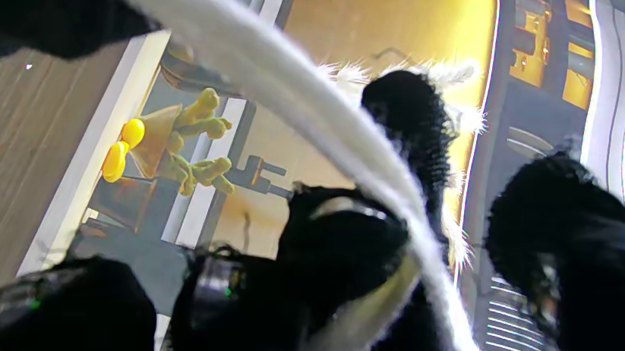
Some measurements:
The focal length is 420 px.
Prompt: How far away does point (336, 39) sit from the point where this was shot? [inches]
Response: 25.2

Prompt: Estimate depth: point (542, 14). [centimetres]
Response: 76.1

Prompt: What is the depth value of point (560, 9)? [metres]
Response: 0.774

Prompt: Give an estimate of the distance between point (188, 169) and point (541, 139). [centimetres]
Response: 54.9

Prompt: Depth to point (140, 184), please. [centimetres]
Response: 49.0

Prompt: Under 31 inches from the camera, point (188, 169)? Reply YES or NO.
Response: YES

